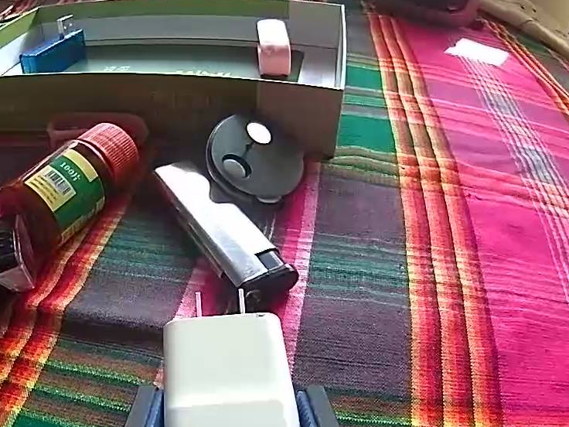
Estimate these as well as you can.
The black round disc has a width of 4.1 cm.
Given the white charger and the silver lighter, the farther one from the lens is the silver lighter.
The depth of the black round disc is 18.6 cm.
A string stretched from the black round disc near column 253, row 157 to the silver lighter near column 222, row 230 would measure 4.0 cm.
